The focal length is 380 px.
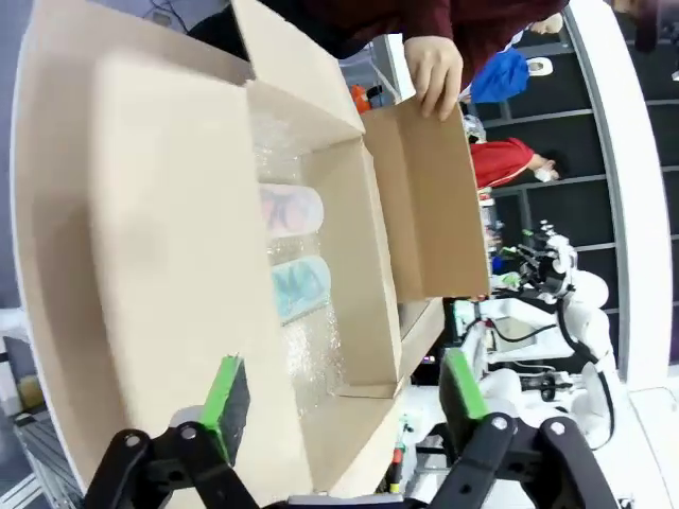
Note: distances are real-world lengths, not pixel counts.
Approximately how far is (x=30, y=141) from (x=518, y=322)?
2.489m

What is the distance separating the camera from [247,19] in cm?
27.7

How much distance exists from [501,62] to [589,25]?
281.6cm

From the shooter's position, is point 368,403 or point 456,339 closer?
point 368,403

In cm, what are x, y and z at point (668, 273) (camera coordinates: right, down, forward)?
(408.8, 15.7, 349.7)

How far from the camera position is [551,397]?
190.6 cm

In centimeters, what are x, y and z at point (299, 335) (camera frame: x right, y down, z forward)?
(-5.0, 9.6, 48.1)

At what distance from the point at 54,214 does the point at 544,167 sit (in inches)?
104.10

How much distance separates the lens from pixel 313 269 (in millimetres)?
510

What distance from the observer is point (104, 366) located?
0.790 ft

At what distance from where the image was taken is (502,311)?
2.188 meters

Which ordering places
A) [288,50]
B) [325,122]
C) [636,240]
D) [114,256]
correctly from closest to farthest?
1. [114,256]
2. [288,50]
3. [325,122]
4. [636,240]

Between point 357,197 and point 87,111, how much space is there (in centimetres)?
35.7

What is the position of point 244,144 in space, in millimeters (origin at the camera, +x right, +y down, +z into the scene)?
(-69, -84, 267)

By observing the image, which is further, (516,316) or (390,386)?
(516,316)

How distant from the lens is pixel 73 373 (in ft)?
0.707

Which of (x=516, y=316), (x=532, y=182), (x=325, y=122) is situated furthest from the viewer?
(x=532, y=182)

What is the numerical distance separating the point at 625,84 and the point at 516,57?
2.670 meters

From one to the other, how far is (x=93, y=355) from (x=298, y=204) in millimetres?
307

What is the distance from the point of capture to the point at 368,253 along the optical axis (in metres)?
0.521

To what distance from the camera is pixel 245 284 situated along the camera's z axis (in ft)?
0.834

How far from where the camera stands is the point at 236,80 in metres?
0.421

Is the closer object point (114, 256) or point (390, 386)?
point (114, 256)
